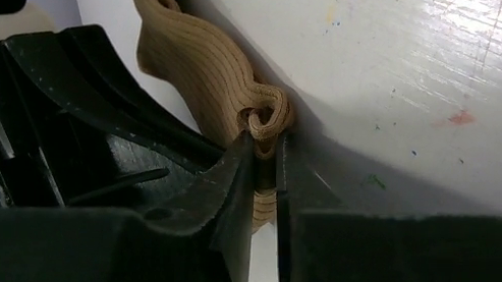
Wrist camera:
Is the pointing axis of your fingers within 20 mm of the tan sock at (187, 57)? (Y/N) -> N.
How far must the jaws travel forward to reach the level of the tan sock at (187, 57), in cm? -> Along the gripper's pointing direction, the tan sock at (187, 57) lies ahead of the fingertips by 4.2 cm.
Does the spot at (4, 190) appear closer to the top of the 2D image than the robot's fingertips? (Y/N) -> N.
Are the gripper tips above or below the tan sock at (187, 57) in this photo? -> The gripper tips appear below the tan sock at (187, 57) in the photo.
